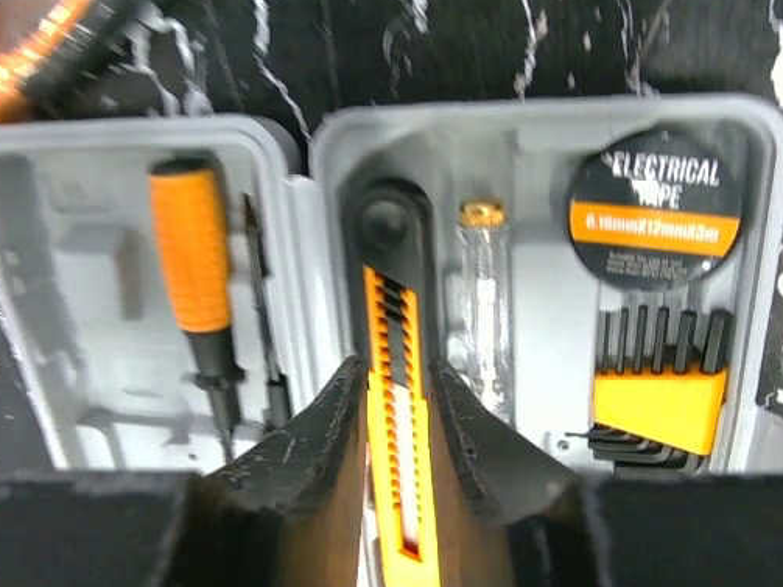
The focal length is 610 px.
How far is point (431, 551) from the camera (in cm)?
21.7
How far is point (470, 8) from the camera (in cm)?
16.7
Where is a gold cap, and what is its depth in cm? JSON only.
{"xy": [481, 214], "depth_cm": 17.2}
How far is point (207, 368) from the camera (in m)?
0.213
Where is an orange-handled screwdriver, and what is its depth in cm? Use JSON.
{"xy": [187, 206], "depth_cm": 18.8}
